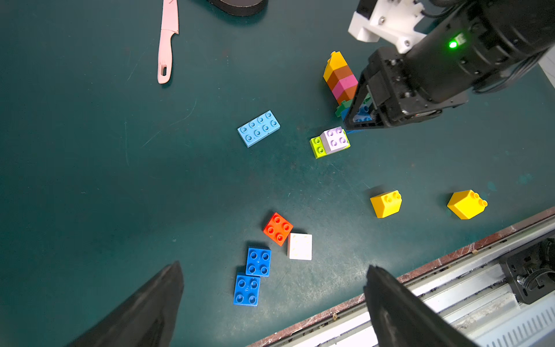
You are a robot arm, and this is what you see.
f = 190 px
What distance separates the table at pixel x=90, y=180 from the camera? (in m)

Depth: 0.271 m.

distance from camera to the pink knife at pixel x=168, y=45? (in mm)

331 mm.

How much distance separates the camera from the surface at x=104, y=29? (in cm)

The depth is 32.7 cm.

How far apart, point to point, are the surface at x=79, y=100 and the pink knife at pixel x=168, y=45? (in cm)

Estimated: 15.7 cm.

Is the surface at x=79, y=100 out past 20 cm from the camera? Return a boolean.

True

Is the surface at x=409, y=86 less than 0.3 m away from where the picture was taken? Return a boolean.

True

